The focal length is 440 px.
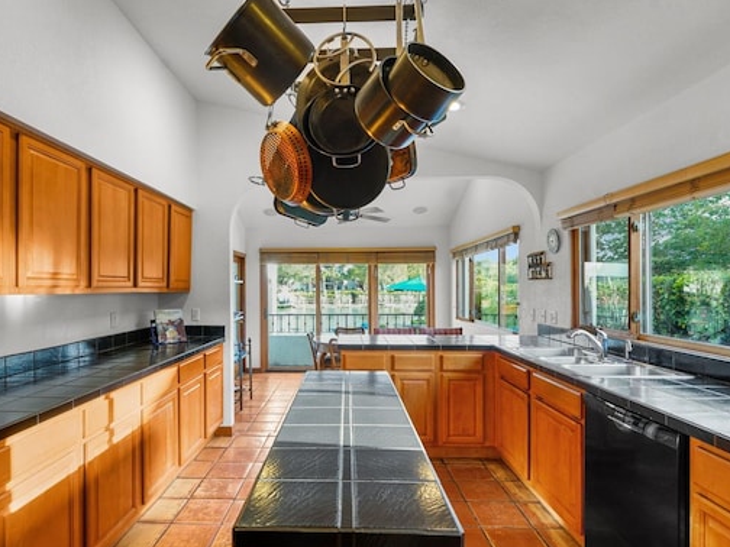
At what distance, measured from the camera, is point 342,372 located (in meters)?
2.49

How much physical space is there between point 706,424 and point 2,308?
3106mm

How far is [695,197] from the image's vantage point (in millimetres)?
2370

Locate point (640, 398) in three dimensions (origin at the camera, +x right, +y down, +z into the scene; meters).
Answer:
(1.12, 0.51, 1.88)

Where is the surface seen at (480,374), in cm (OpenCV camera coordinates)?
(89, 79, 351)

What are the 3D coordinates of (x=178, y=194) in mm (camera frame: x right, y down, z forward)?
(-1565, -659, 3641)

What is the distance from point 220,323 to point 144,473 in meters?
1.66

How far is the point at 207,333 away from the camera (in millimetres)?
3965

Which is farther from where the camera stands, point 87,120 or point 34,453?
point 87,120

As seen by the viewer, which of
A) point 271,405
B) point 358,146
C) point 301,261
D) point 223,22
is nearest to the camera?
point 358,146

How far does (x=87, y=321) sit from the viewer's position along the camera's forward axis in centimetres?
295

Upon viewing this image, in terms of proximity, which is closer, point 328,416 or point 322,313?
point 328,416

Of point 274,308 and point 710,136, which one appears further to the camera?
point 274,308

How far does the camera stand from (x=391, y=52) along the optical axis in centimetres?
147

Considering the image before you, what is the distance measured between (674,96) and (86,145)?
317cm

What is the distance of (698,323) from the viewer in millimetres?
2476

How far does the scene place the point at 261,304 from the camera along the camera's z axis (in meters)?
6.88

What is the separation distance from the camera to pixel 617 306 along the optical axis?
10.4ft

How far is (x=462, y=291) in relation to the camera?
6912 millimetres

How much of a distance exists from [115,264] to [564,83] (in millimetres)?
2909

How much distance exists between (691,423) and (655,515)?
1.44 feet

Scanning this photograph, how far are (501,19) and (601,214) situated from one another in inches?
63.8

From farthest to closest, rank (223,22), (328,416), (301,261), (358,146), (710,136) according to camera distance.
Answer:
(301,261) > (223,22) > (710,136) > (328,416) > (358,146)
